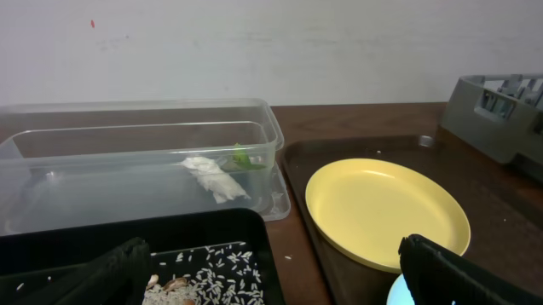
spatial distance the surface at (x=390, y=64) to the surface at (x=263, y=163): 19 inches
spatial distance the surface at (x=412, y=262) to the surface at (x=164, y=123): 14 inches
spatial distance the surface at (x=216, y=140) to the surface at (x=108, y=181): 6 inches
the surface at (x=108, y=181)/the surface at (x=412, y=262) farther from lens: the surface at (x=108, y=181)
estimated depth of the surface at (x=390, y=64): 24 inches
front-most of the surface at (x=216, y=140), the surface at (x=263, y=163): the surface at (x=263, y=163)
the surface at (x=164, y=123) compared to the surface at (x=270, y=173), nearer: the surface at (x=270, y=173)
